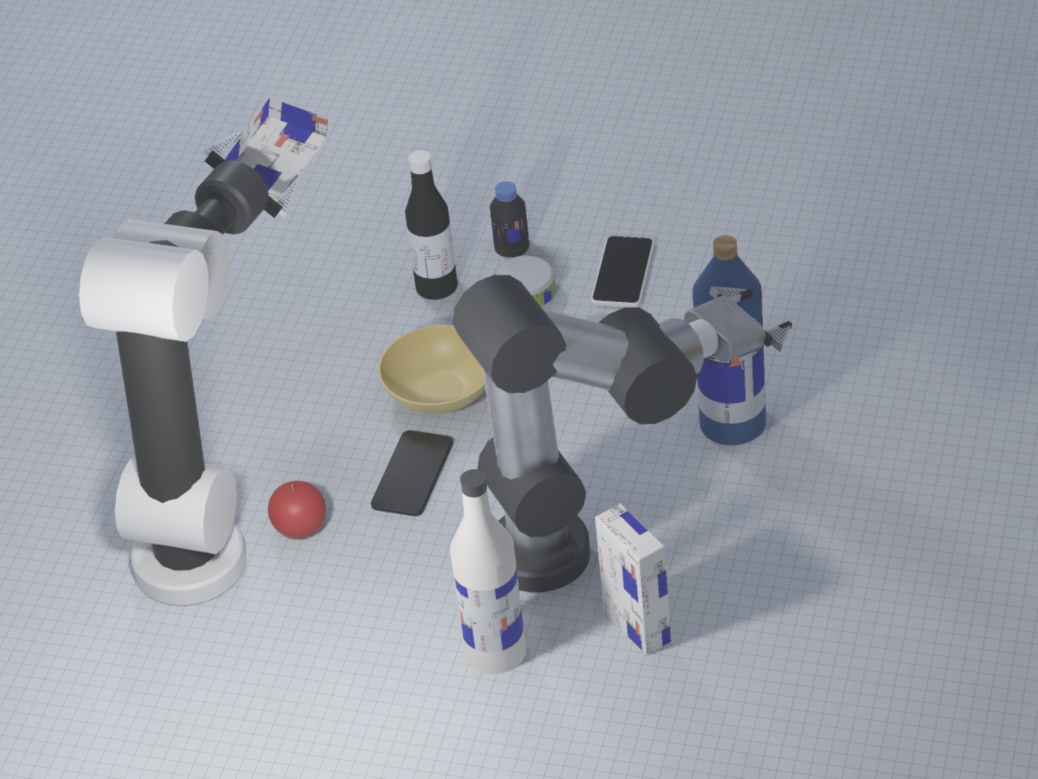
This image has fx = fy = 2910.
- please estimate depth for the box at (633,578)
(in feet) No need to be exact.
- 11 feet.
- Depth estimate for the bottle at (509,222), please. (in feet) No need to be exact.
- 13 feet.
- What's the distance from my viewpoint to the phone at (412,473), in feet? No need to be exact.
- 13 feet.
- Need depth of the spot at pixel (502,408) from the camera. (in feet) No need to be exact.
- 11 feet.
